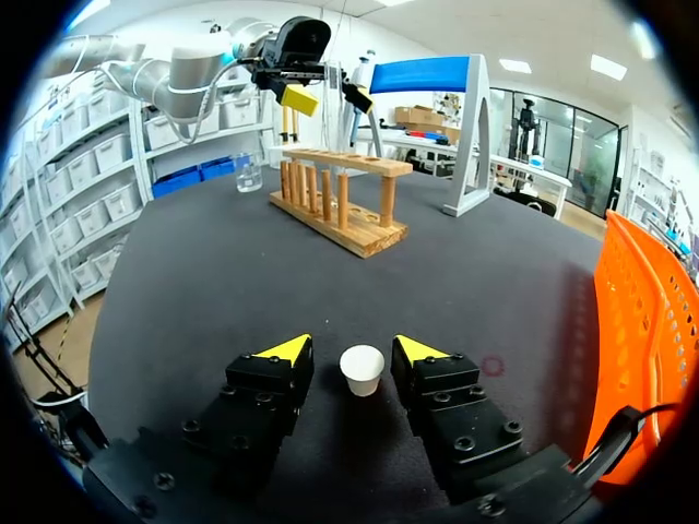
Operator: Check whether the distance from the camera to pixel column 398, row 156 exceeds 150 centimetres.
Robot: Yep.
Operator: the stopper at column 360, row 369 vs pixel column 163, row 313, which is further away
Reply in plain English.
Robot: When the stopper at column 360, row 369 and pixel column 163, row 313 are compared by camera distance, the farther is pixel column 163, row 313.
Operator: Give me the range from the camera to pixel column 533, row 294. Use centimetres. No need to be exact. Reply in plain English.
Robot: From where the picture was taken, pixel column 533, row 294 is about 17 centimetres away.
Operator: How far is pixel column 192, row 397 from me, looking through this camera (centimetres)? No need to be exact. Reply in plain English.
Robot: Measured from the camera, pixel column 192, row 397 is 9 centimetres away.
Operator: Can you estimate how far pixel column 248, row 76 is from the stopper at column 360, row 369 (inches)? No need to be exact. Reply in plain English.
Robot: The distance from the stopper at column 360, row 369 to pixel column 248, row 76 is 82 inches.
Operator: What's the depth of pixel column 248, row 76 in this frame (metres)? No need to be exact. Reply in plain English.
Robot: The camera sees pixel column 248, row 76 at a depth of 1.29 metres.
